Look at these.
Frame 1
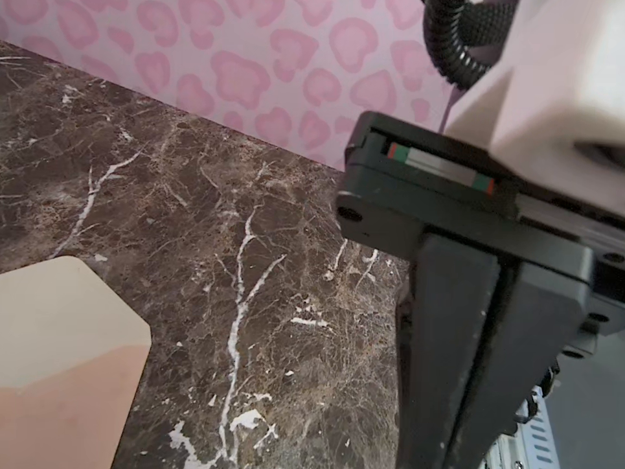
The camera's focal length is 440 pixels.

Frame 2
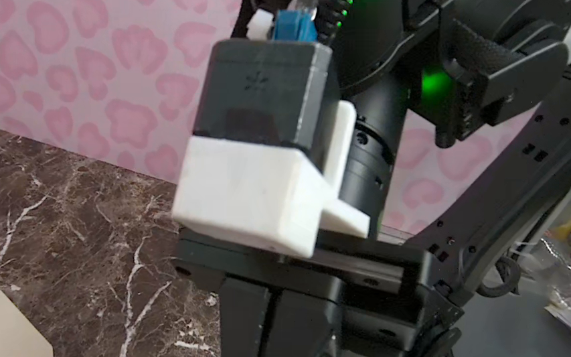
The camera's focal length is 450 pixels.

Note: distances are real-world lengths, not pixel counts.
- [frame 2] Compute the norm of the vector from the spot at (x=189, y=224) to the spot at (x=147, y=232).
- 20.2 inches.
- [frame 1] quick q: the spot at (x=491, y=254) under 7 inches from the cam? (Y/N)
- Y.
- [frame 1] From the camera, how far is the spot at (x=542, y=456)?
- 16.0 inches.
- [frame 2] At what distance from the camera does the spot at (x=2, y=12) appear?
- 26.1 inches.
